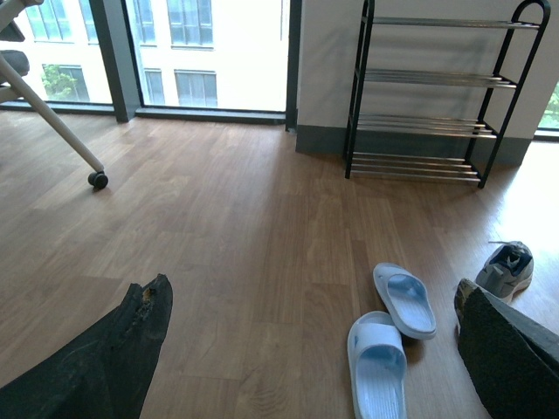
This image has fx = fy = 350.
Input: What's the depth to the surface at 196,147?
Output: Approximately 149.8 cm
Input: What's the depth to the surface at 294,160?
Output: Approximately 138.3 cm
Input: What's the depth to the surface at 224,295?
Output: Approximately 76.9 cm
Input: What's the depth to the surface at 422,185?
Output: Approximately 120.4 cm
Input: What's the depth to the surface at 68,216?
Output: Approximately 103.5 cm
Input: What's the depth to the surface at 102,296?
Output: Approximately 75.2 cm
